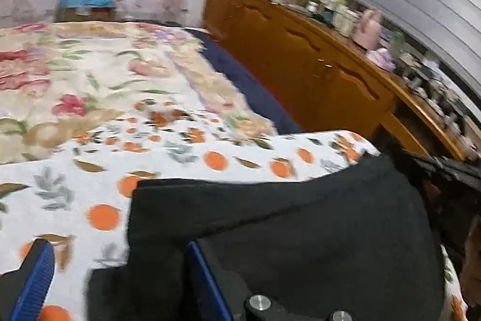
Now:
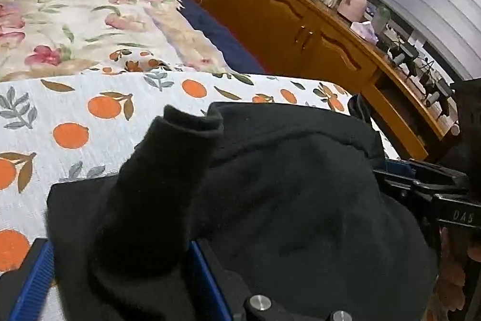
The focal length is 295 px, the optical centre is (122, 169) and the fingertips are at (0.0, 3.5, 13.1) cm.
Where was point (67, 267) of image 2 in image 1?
out of view
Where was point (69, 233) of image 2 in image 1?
[105, 310]
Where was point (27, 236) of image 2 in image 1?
[68, 312]
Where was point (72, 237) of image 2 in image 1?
[107, 314]
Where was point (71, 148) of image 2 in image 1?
[104, 230]
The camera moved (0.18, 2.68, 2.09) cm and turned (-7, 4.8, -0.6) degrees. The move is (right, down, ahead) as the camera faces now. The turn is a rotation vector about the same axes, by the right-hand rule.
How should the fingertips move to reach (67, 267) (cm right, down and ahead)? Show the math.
Match in image 1: out of view, so can't triangulate
Depth by eye ~ 11.8 cm
Right of the camera ~ -2.3 cm
Down from the camera ~ 4.1 cm
Offset = (right, down, depth) - fingertips = (-2.3, 4.1, 11.8) - (0.0, 3.5, 13.1) = (-2.3, 0.6, -1.3) cm
If I closed now, would that point be between the fingertips? maybe
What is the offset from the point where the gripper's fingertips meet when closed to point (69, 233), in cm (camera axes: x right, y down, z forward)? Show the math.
Match in image 1: (105, 310)
Lens distortion: too large to triangulate
Depth by eye ~ 12.5 cm
Right of the camera = (x - centre x) * depth / focal length = (69 - 122) * 12.5 / 295 = -2.2 cm
Down from the camera = (y - centre y) * depth / focal length = (233 - 169) * 12.5 / 295 = 2.7 cm
Offset = (right, down, depth) - fingertips = (-2.2, 2.7, 12.5) - (0.0, 3.5, 13.1) = (-2.2, -0.8, -0.6) cm
If I closed now, would that point be between the fingertips? maybe
